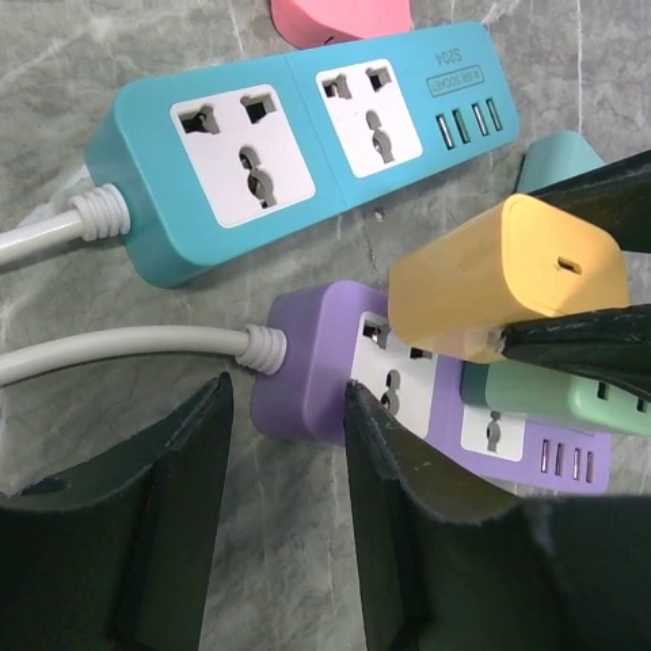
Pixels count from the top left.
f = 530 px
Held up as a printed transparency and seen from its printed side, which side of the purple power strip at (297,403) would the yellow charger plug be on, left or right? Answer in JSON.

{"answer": "right"}

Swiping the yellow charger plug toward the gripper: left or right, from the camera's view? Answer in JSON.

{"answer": "left"}

